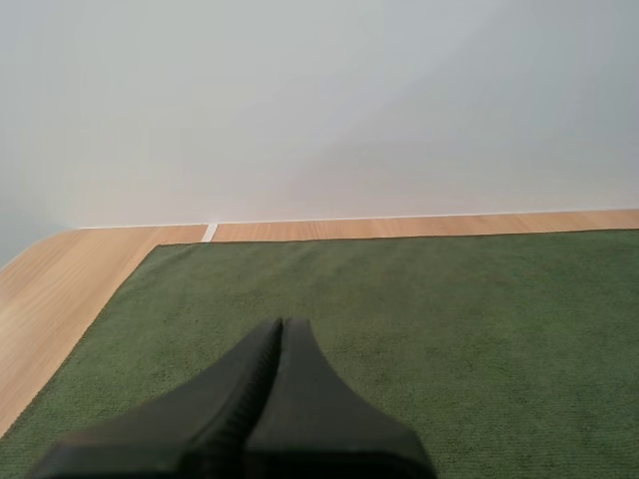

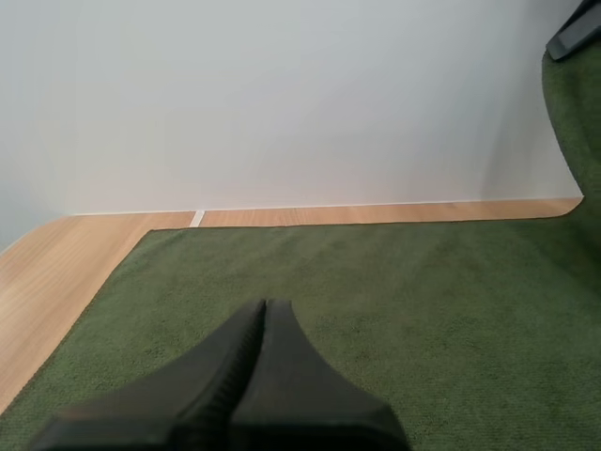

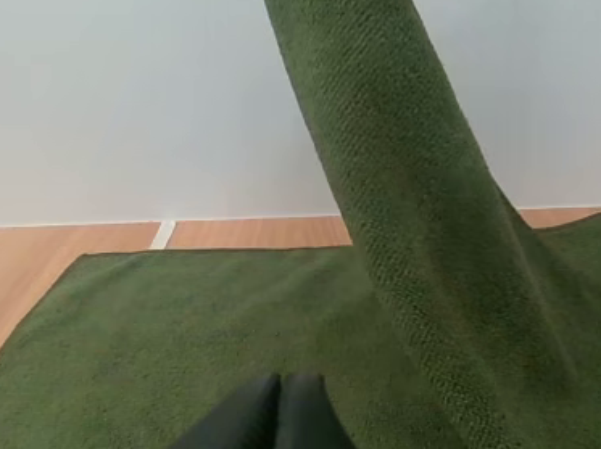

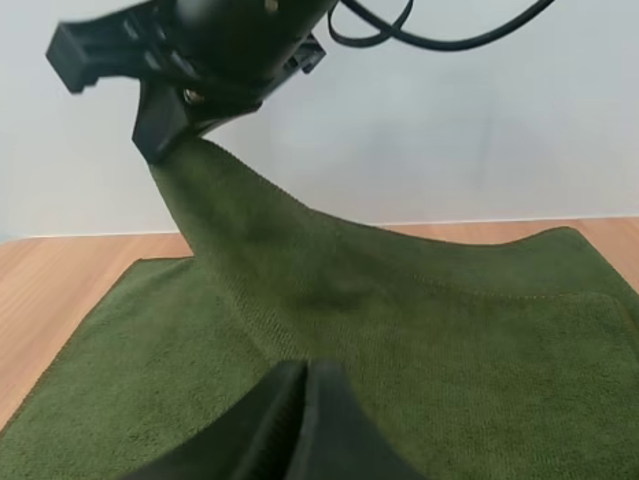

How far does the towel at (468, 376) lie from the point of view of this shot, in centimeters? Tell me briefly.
About 31 centimetres.
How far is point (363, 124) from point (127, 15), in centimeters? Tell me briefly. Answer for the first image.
Just about 26 centimetres.
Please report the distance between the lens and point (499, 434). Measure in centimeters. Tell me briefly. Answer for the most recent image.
27 centimetres, roughly.
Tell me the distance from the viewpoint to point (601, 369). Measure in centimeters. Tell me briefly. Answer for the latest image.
About 30 centimetres from the camera.
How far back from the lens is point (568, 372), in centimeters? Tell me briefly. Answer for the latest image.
About 30 centimetres.
